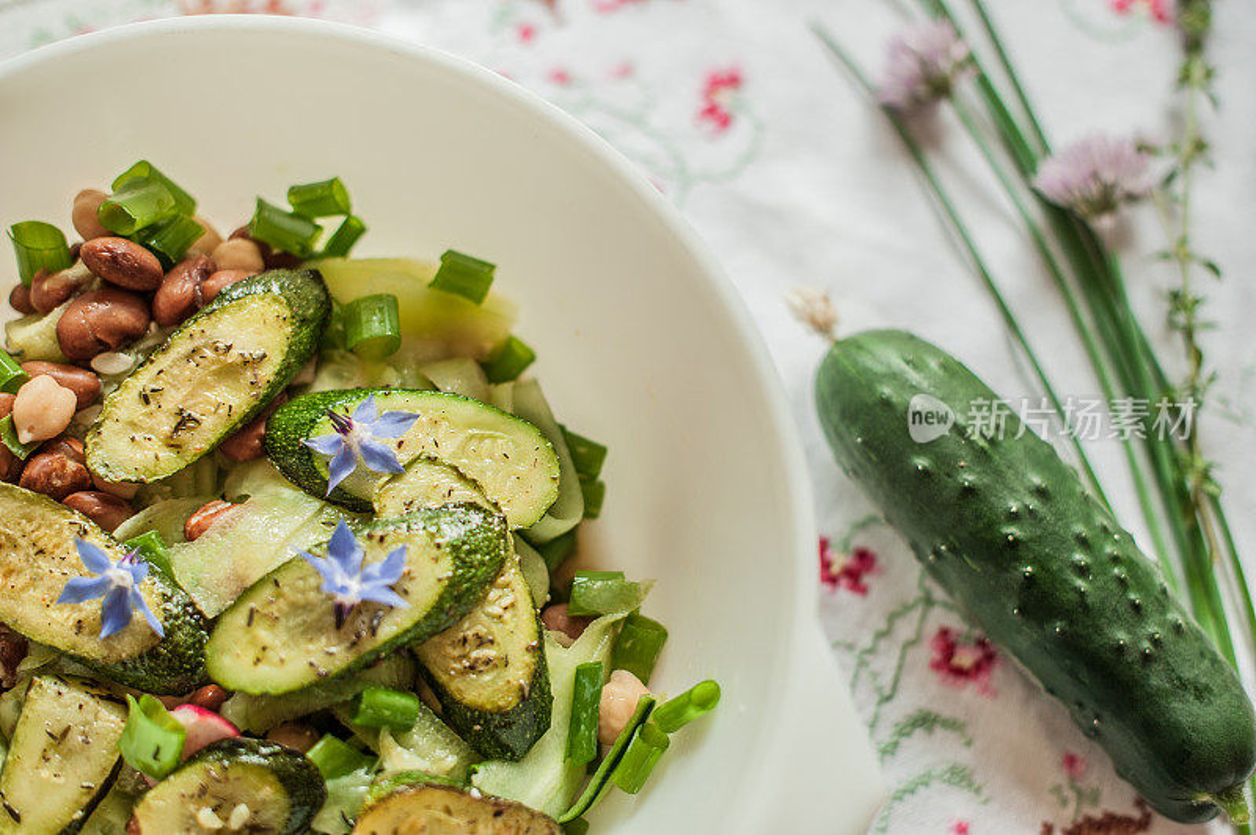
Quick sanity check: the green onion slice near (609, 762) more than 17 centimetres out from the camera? Yes
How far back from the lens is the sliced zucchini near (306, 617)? 29.8 centimetres
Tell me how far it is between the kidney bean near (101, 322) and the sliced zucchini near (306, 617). 8.0 centimetres
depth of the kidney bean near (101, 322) 32.7 centimetres
